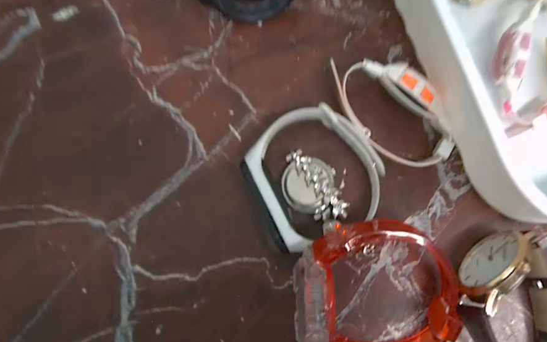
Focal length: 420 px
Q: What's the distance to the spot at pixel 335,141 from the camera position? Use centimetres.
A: The depth is 21.8cm.
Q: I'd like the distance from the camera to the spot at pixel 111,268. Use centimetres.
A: I'd say 21.5cm.
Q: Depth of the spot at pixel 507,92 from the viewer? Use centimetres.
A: 19.8cm from the camera.
